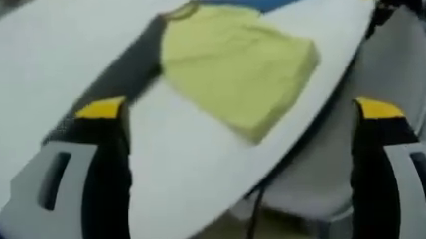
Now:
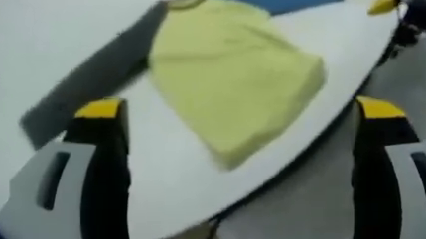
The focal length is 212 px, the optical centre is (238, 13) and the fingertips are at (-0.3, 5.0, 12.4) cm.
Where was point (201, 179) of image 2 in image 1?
[232, 157]
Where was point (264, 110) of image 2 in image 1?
[274, 89]
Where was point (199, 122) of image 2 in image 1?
[220, 109]
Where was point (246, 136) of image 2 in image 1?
[265, 111]
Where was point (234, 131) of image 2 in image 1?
[253, 110]
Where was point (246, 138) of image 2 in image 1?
[266, 112]
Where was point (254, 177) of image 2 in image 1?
[279, 145]
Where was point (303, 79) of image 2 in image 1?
[300, 61]
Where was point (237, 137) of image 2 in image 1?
[257, 114]
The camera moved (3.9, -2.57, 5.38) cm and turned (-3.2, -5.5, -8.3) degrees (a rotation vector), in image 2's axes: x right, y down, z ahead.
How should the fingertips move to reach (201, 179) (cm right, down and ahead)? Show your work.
Match in image 1: (232, 157)
Lens distortion: too large to triangulate
Estimated depth ≈ 21.1 cm
Right of the camera ≈ -4.9 cm
Down from the camera ≈ 22.0 cm
From the fingertips = (right, down, depth) - fingertips = (-4.9, 22.0, 21.1) - (-0.3, 5.0, 12.4) = (-4.6, 17.0, 8.7) cm
Between the fingers? no
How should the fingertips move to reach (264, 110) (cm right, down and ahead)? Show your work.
Match in image 1: (274, 89)
Lens distortion: too large to triangulate
Estimated depth ≈ 30.5 cm
Right of the camera ≈ 4.1 cm
Down from the camera ≈ 15.3 cm
From the fingertips = (right, down, depth) - fingertips = (4.1, 15.3, 30.5) - (-0.3, 5.0, 12.4) = (4.4, 10.3, 18.1) cm
Between the fingers? no
